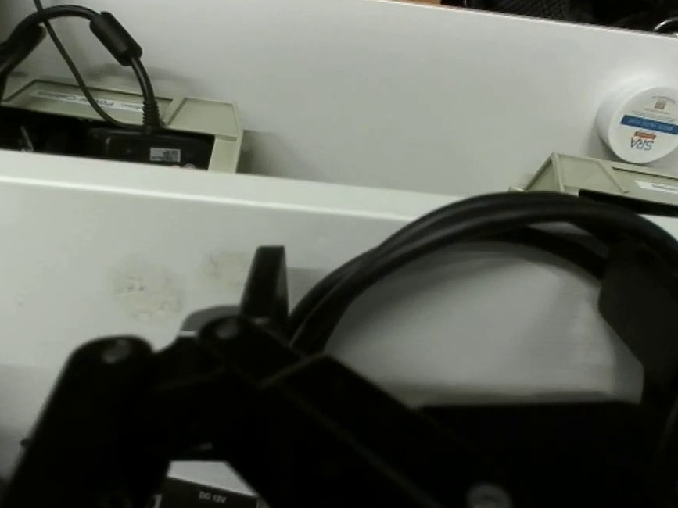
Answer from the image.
Measured from the camera, the spot at x=299, y=280 is 0.189 m away.
The spot at x=390, y=261 has a depth from the camera of 0.157 m.
The z-distance from the camera to the spot at x=187, y=10 is 0.437 m.
Of the spot at x=539, y=373 and the spot at x=145, y=23, the shallower in depth is the spot at x=539, y=373.
